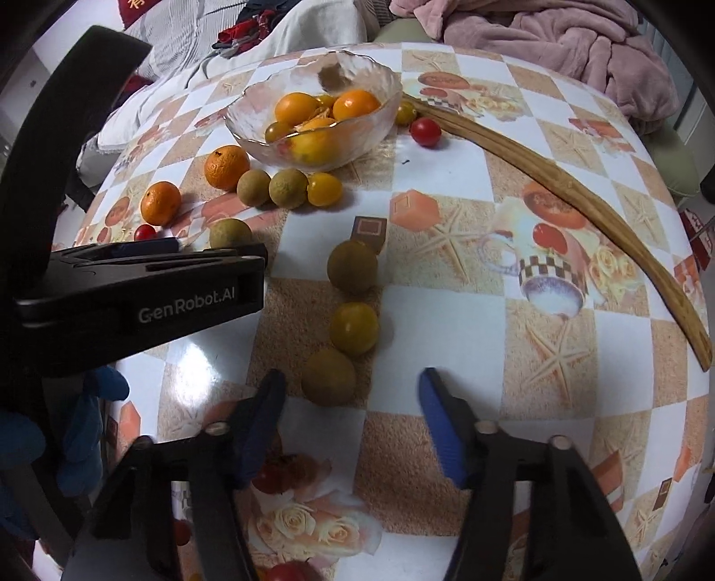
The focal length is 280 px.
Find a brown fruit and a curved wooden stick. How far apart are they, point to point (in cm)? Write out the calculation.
Brown fruit: at (351, 261), depth ≈ 12.5 cm
Curved wooden stick: at (542, 170), depth ≈ 14.0 cm
Gap across the image ≈ 15.2 cm
Depth gap = 14.0 - 12.5 = 1.5 cm
Straight-line distance = sqrt(gap across the image^2 + depth gap^2) = sqrt(15.2^2 + 1.5^2) = 15.3 cm
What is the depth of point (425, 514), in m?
0.10
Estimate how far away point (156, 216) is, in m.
0.17
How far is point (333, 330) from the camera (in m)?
0.12
